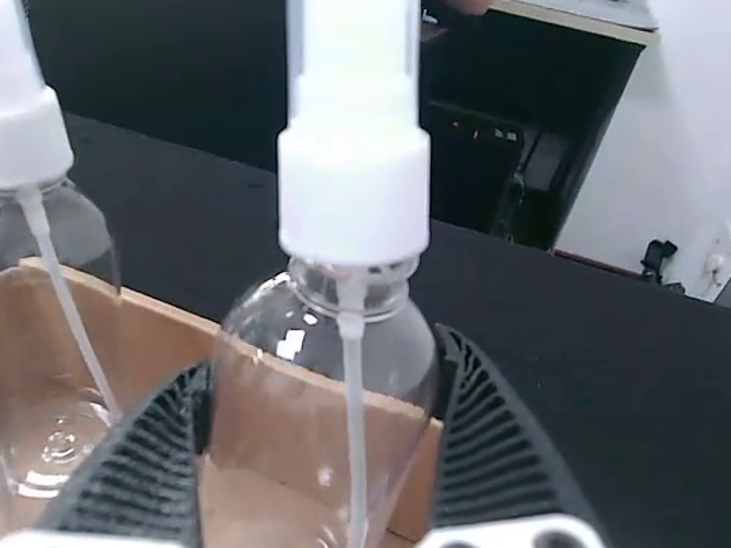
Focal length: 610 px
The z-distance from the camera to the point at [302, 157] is 92 millimetres.
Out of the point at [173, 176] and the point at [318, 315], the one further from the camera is the point at [173, 176].
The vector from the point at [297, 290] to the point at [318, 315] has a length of 6 millimetres.
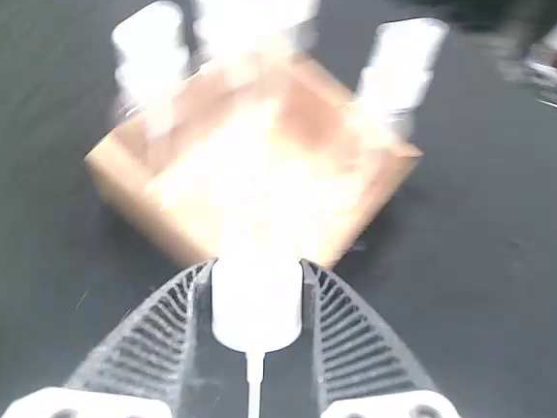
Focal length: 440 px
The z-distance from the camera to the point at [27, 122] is 316 millimetres.
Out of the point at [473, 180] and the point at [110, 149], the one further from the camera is the point at [473, 180].
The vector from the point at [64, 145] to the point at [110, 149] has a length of 70 millimetres.
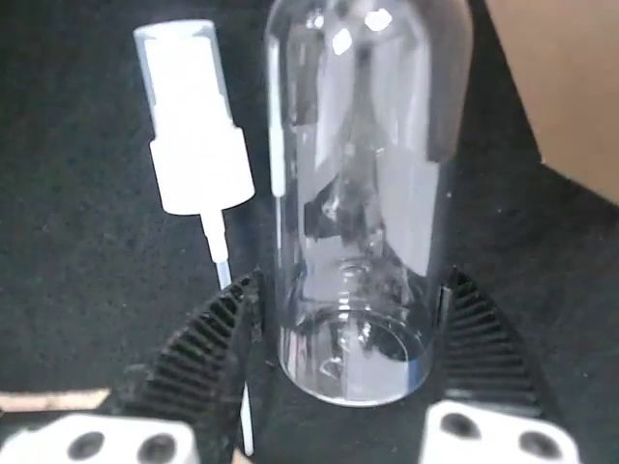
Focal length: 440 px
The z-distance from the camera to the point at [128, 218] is 127 millimetres.
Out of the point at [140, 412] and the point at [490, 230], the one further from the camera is the point at [490, 230].
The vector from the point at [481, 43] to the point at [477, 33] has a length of 3 millimetres.
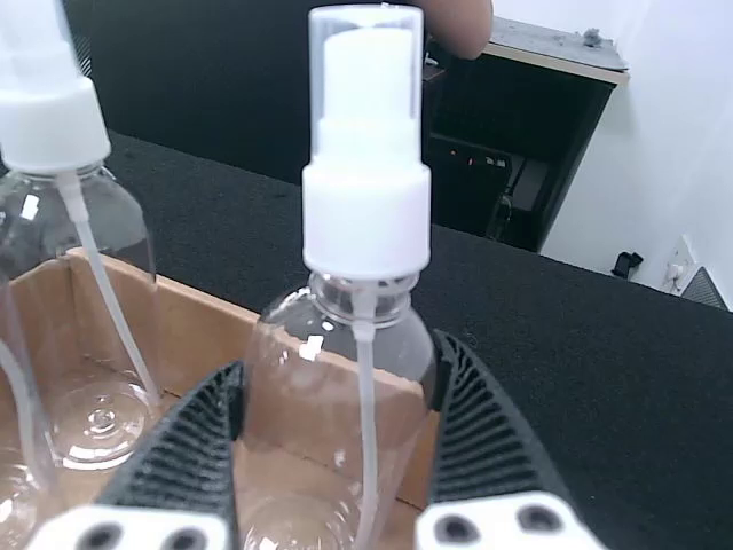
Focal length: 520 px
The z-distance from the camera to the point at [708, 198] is 1092 millimetres.
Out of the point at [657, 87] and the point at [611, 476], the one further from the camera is the point at [657, 87].
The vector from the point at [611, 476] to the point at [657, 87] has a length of 1306 millimetres.
